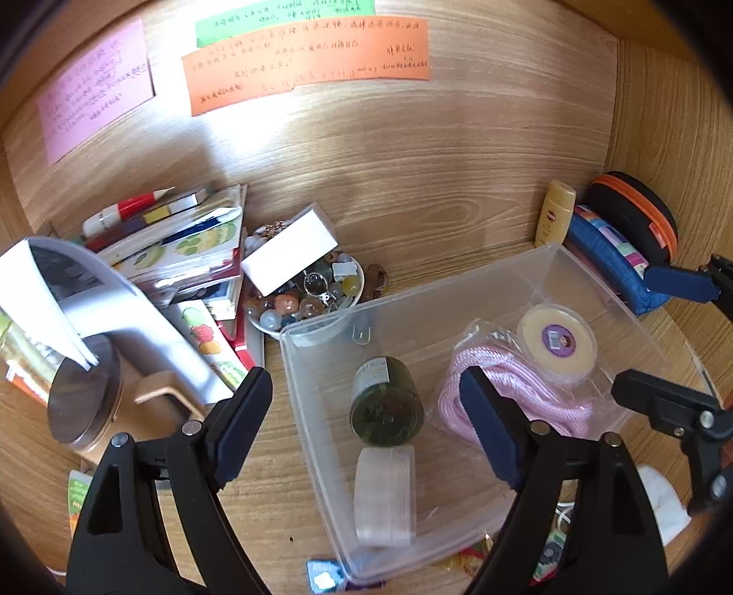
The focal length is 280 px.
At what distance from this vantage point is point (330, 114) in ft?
0.655

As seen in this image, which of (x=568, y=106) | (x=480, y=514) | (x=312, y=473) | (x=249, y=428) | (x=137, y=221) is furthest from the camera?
(x=568, y=106)

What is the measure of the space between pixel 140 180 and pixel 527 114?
402 millimetres

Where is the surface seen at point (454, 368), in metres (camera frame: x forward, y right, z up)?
(0.159, 0.053, -0.043)

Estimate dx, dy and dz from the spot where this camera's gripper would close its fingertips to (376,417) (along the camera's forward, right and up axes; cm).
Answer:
(0.8, 0.6, -2.9)

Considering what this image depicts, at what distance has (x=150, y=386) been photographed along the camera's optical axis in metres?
0.133

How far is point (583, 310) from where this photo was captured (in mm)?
253

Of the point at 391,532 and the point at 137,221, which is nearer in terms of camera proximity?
the point at 391,532

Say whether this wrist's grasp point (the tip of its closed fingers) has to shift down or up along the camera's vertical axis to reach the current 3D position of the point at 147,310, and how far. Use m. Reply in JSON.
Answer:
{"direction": "up", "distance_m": 0.026}

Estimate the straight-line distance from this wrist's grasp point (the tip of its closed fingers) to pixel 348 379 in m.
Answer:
0.106

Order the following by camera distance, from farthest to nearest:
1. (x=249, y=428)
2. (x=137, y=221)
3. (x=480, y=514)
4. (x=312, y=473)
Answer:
(x=137, y=221), (x=480, y=514), (x=312, y=473), (x=249, y=428)

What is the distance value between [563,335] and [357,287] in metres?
0.166

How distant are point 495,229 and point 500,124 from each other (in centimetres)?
13.6

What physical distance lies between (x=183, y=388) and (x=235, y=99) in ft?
0.719

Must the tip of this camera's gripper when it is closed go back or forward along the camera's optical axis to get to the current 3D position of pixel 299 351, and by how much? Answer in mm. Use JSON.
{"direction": "forward", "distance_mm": 71}

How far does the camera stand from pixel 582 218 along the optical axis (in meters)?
0.272

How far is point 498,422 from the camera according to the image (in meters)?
0.074

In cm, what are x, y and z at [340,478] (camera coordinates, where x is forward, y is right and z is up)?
(17.1, -1.9, -13.2)

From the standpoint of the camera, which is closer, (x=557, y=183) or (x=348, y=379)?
(x=348, y=379)

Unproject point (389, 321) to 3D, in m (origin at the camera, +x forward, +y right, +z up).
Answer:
(0.208, 0.017, -0.019)

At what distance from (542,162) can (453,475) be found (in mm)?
352

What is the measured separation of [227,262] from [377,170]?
0.166 metres

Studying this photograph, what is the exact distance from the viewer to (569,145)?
0.848 feet

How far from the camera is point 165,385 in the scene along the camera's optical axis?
13.5cm

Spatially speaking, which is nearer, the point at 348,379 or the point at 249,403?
the point at 249,403

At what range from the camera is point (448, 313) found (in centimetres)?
22.5

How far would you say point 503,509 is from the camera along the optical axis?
13.7 centimetres
